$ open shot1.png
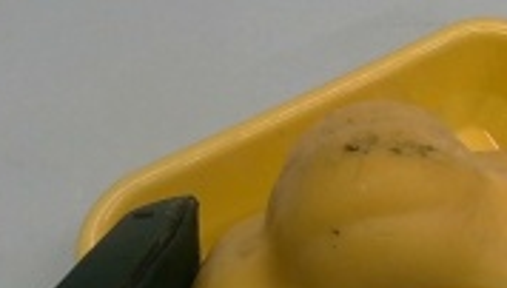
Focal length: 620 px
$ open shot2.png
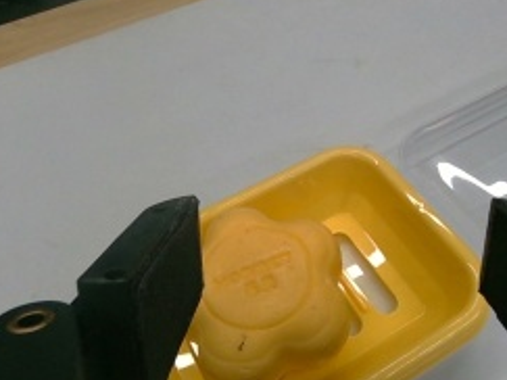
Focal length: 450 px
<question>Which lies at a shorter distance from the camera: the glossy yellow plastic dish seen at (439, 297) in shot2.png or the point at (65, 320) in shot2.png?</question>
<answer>The point at (65, 320) in shot2.png</answer>
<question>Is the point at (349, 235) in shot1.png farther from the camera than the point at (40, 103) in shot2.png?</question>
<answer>No</answer>
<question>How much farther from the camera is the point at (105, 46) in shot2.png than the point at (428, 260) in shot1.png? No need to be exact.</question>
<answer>10 inches</answer>
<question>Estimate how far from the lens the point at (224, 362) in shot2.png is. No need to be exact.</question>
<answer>5 inches</answer>
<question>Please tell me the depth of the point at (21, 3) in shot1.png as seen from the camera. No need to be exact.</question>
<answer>9 inches</answer>
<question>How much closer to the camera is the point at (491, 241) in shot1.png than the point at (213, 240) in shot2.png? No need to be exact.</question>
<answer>4 inches</answer>
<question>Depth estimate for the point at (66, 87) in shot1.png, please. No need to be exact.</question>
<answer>8 inches</answer>
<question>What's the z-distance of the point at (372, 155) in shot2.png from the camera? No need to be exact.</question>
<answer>7 inches</answer>
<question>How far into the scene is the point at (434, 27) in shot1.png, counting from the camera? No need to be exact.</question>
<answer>8 inches</answer>
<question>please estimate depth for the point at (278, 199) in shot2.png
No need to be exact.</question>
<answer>7 inches</answer>
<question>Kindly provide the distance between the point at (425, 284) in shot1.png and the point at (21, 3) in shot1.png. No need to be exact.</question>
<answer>8 inches</answer>
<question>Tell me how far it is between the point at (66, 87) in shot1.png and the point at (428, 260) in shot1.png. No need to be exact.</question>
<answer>7 inches</answer>
